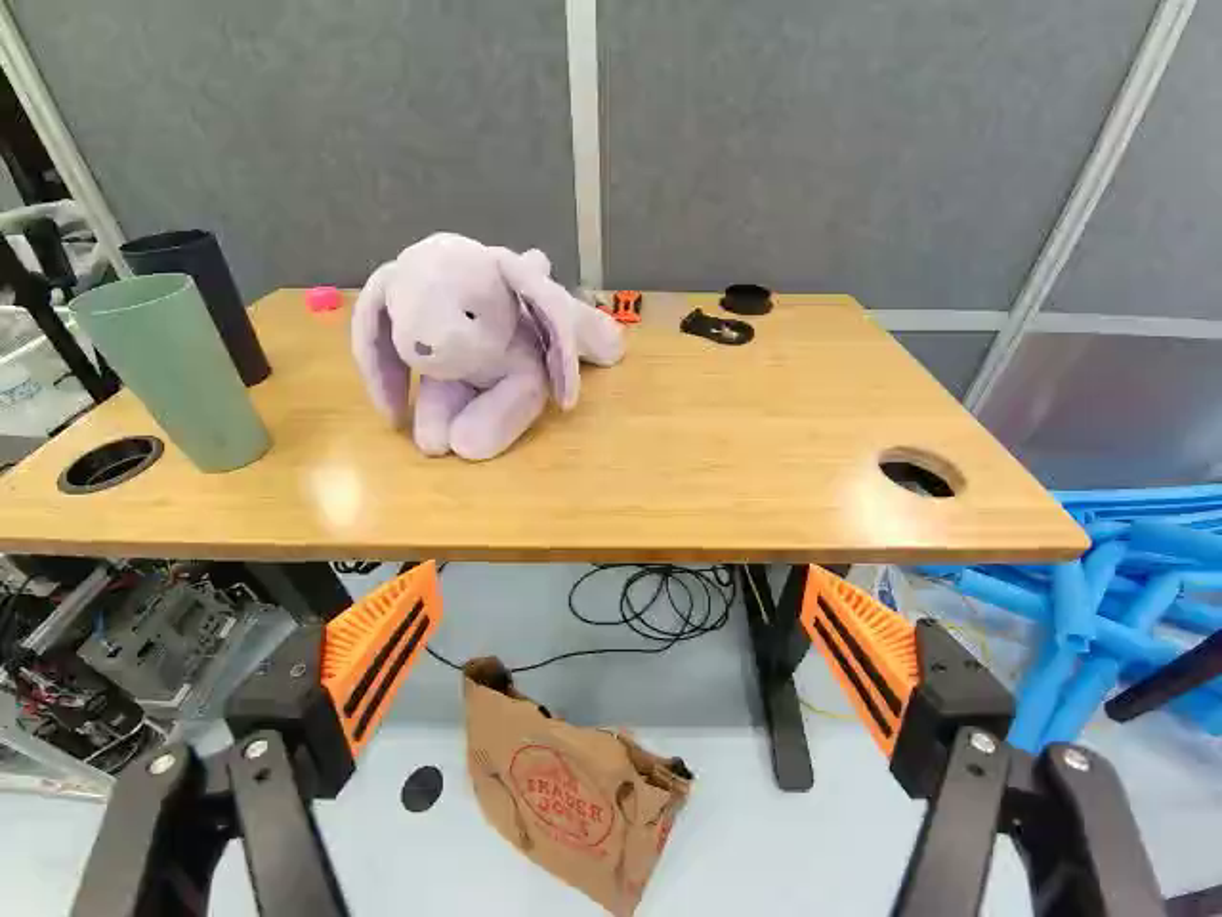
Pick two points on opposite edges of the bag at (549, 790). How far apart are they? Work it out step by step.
Physical size ≈ 33.0 cm
Edges: (466, 749), (663, 846)
Size in pixels = √((663 - 466)² + (846 - 749)²) = 220 px
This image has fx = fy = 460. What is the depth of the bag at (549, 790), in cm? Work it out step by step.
Distance from the camera = focal length · physical size / size in pixels = 460 · 33.0 / 220 = 69.0 cm
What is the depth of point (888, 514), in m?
0.409
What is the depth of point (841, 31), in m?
0.630
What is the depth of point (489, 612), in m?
1.136
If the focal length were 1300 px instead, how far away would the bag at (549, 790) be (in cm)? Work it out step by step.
Distance from the camera = focal length · physical size / size in pixels = 1300 · 33.0 / 220 = 195.0 cm
